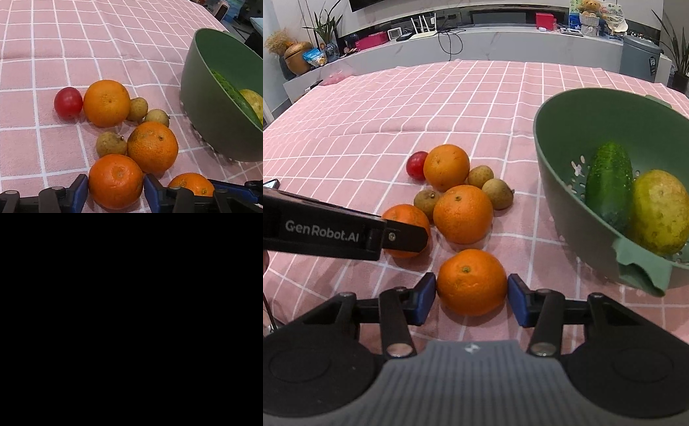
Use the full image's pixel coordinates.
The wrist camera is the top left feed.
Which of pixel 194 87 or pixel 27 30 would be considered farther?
pixel 27 30

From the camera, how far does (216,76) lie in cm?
25.1

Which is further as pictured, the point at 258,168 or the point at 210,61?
the point at 210,61

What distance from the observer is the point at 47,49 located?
0.246m

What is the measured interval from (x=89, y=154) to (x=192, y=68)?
0.448ft

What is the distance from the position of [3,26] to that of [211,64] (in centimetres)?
31.1

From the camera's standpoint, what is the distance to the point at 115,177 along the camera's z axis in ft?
0.464

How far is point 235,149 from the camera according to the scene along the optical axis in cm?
20.9

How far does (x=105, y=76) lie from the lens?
0.249 metres

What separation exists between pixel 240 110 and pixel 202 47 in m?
0.132

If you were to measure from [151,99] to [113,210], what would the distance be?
0.137 m

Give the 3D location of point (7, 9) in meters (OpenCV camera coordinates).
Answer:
(-0.196, -0.164, 0.278)

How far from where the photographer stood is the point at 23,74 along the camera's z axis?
209mm

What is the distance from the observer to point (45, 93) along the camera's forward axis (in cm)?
20.4

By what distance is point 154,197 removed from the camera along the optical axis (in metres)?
0.114

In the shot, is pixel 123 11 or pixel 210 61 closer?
pixel 210 61

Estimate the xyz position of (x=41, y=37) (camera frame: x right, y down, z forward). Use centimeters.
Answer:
(-11.8, -9.6, 25.7)
